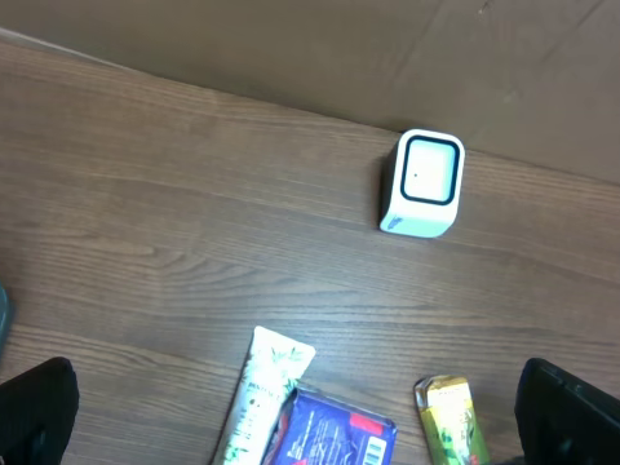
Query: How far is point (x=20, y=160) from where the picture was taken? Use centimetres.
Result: Point (x=20, y=160) sits about 53.2 cm away.
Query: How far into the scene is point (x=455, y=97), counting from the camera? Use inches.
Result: 22.7 in.
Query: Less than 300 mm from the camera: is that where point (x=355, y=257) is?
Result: no
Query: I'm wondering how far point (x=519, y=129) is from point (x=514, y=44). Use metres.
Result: ~0.161 m
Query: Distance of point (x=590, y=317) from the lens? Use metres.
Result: Looks like 0.604 m.
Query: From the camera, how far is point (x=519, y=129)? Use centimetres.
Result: Depth: 61.2 cm.
